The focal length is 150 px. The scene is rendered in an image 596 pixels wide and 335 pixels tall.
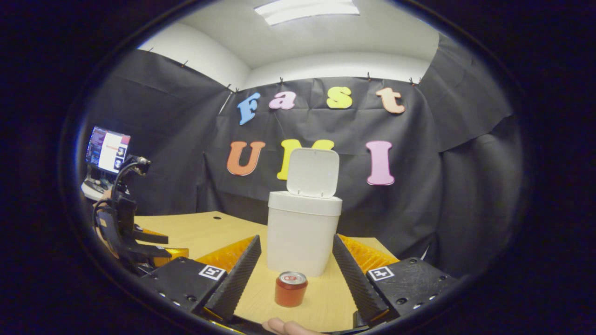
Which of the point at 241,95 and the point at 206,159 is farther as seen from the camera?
the point at 241,95

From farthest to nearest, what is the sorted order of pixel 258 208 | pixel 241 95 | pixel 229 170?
pixel 241 95 > pixel 229 170 > pixel 258 208

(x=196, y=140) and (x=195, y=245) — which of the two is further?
(x=196, y=140)

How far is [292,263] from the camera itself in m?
0.360

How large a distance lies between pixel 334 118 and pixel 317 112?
0.141 meters

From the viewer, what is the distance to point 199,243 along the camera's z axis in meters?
0.444

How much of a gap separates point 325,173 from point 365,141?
0.488 meters

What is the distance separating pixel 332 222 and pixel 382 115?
90.2 cm

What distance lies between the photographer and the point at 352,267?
0.084 m

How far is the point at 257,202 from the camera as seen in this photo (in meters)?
0.955

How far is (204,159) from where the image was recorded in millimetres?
1121

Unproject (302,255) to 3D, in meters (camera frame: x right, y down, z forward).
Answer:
(0.008, 0.266, 0.358)

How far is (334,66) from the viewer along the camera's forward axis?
1.344m

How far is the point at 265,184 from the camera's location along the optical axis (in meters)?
0.975

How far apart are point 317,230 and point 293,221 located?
0.067 meters

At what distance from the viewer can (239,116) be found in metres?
1.202

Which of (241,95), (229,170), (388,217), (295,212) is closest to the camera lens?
(295,212)

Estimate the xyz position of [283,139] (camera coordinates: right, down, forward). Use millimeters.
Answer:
(-112, -259, 1023)

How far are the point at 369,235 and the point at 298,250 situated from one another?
0.616m

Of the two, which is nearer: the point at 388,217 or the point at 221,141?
the point at 388,217

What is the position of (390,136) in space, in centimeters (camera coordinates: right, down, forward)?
(58.0, -25.8, 79.3)

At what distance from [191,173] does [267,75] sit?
6.062 feet

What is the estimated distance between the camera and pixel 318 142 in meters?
0.952
